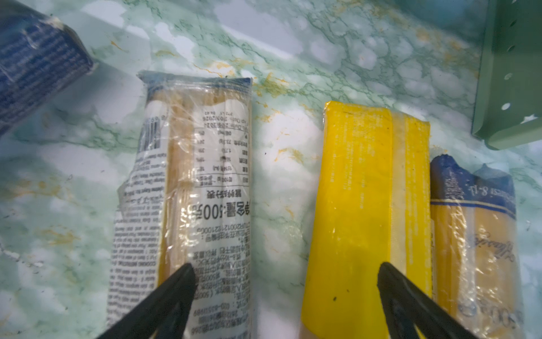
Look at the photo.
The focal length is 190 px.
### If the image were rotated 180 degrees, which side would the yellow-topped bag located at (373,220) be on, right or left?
left

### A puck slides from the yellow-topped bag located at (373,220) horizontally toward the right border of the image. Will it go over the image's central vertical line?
no

